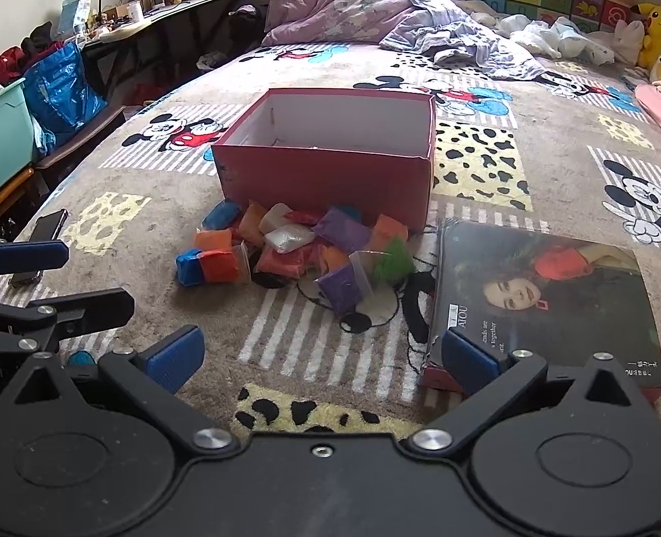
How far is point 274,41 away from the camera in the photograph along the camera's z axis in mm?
1187

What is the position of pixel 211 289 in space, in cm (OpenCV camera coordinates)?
(-13.8, 2.6, 41.9)

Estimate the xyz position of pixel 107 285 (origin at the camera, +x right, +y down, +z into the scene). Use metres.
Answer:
(-0.295, 0.027, 0.429)

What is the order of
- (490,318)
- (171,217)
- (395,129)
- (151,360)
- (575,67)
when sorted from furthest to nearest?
(575,67) > (395,129) > (171,217) > (490,318) > (151,360)

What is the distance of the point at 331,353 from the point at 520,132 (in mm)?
590

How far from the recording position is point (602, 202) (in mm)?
485

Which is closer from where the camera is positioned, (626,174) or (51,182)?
(626,174)

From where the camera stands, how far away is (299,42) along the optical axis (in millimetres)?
1177

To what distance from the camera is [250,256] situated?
0.452 meters

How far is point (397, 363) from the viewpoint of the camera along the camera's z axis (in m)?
0.349

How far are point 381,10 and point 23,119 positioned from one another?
4.276 ft

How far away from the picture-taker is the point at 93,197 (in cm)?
57.2

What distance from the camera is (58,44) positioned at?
0.881 metres

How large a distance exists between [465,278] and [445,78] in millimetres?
726

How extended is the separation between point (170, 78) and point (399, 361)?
210.7 cm

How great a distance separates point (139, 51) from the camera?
171.4cm

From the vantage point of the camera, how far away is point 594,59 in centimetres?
102.5

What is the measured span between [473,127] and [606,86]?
77.4 cm

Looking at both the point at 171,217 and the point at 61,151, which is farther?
the point at 61,151

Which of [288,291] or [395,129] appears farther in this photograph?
[395,129]

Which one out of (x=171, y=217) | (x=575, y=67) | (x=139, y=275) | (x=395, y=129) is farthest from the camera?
(x=575, y=67)

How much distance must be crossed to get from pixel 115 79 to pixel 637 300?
5.674ft

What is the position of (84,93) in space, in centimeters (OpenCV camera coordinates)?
(-93.6, -65.2, 106.6)
